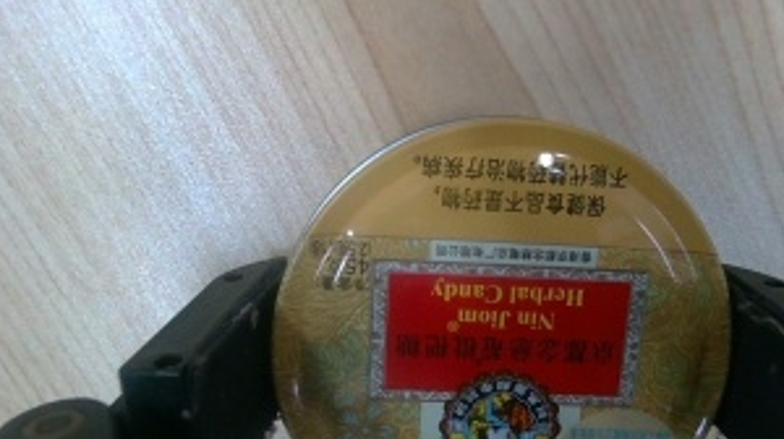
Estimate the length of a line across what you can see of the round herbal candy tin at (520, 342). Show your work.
Actual size ≈ 6.5 cm
Endpoints: (275, 342), (727, 342)
Size in the image = 727 − 275 = 452 px
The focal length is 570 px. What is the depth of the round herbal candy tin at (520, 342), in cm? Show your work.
Distance = focal length × actual size / size in the image = 570 × 6.5 / 452 = 8.2 cm
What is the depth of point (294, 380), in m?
0.080
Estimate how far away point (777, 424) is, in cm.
7.7
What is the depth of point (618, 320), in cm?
7.8
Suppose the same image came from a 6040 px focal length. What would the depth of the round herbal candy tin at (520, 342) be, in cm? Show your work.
Distance = focal length × actual size / size in the image = 6040 × 6.5 / 452 = 86.9 cm
